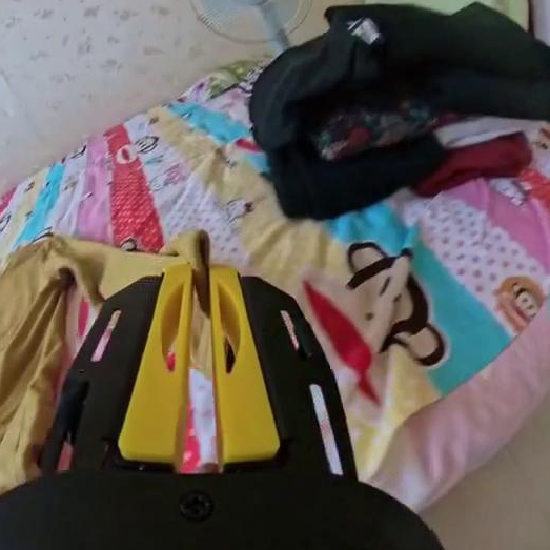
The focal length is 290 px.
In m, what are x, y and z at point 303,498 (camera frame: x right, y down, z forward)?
(0.008, 0.042, 0.048)

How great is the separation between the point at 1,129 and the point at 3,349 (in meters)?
1.35

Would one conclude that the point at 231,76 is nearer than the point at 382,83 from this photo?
No

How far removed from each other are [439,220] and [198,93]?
1200 millimetres

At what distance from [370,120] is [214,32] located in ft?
4.53

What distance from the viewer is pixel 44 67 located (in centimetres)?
86.8

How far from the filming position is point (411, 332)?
27.4 cm

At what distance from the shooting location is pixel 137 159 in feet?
2.74

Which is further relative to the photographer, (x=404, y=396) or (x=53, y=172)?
(x=53, y=172)

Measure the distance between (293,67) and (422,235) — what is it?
25.9 cm

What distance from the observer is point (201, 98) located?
112.4 cm

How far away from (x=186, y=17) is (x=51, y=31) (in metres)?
0.65

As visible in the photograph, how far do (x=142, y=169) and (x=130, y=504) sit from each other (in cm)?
84.2

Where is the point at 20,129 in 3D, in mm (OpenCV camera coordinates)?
(-1174, -731, 957)

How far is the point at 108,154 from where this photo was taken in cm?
95.7

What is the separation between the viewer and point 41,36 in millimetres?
774

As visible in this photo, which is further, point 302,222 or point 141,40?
point 141,40

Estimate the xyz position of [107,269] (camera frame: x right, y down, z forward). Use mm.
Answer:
(-261, -9, 413)

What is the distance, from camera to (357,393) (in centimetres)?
23.0

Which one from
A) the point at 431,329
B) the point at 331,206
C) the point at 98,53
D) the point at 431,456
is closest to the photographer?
the point at 431,456

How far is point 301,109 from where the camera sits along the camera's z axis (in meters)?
0.31

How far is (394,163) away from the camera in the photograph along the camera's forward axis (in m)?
0.38

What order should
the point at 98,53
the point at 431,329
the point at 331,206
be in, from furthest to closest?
the point at 98,53
the point at 331,206
the point at 431,329
